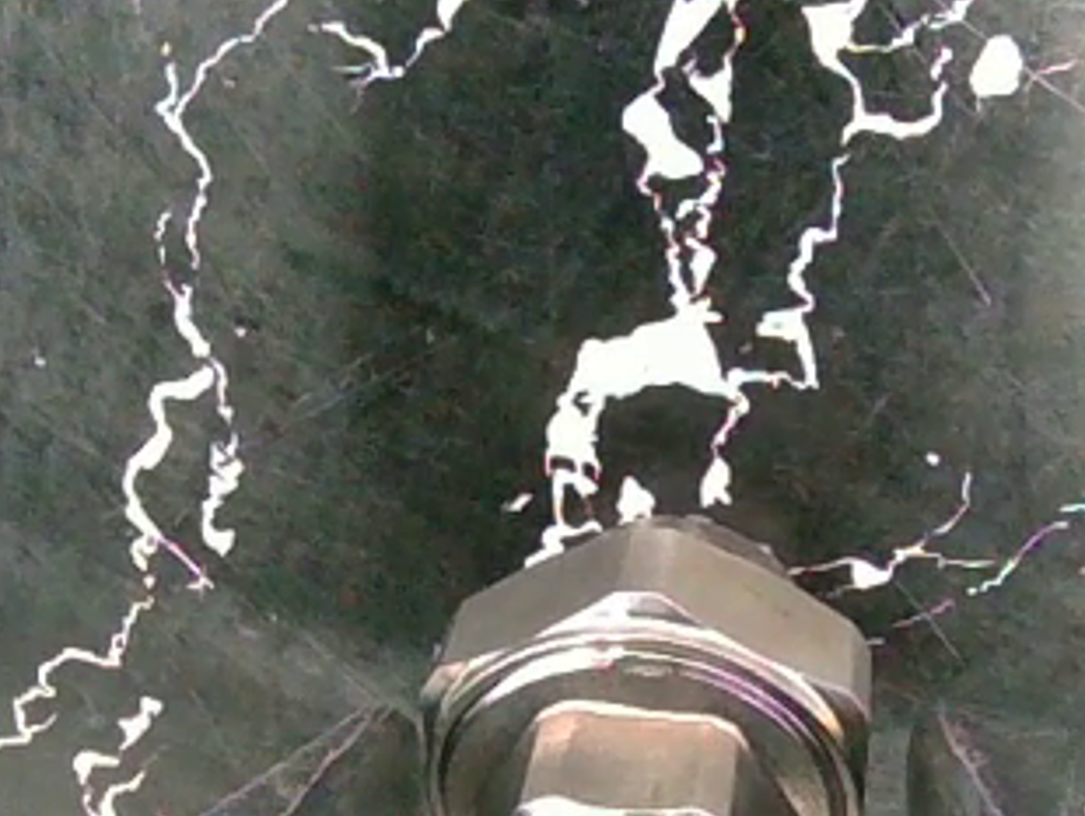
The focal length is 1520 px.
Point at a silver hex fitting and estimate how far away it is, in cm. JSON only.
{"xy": [642, 691], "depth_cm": 12.0}
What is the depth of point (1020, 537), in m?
0.149
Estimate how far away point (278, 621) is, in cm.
16.2
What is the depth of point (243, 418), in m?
0.148
